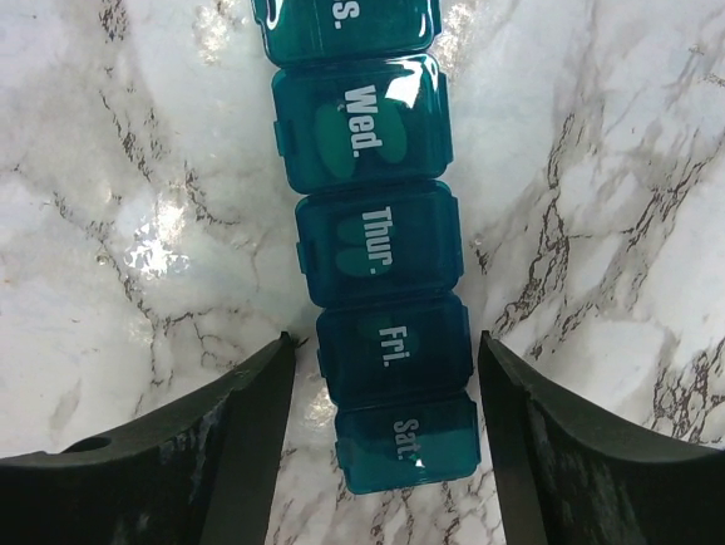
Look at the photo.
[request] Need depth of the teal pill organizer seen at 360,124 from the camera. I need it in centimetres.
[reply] 11 cm.
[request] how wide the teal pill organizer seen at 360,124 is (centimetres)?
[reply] 3 cm.
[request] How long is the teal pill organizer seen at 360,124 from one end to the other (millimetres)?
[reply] 40 mm.
